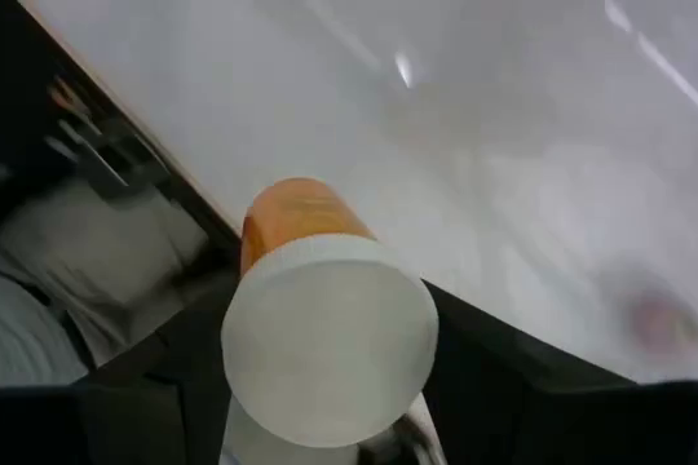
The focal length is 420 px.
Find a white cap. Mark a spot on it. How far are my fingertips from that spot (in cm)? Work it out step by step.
Where the fingertips would meet: pixel (333, 301), depth ≈ 10.9 cm
White cap: pixel (250, 349), depth ≈ 8.3 cm
Forward = object depth - fingertip depth = 8.3 - 10.9 = -2.6 cm
Right of the fingertips ≈ -1.9 cm
Down from the fingertips ≈ 0.5 cm
Straight-line distance = sqrt(forward^2 + right^2 + down^2) = sqrt((-2.6)^2 + (-1.9)^2 + 0.5^2) = 3.3 cm
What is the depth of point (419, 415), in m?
0.317
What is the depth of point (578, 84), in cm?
21.1
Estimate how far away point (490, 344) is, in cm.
7.1
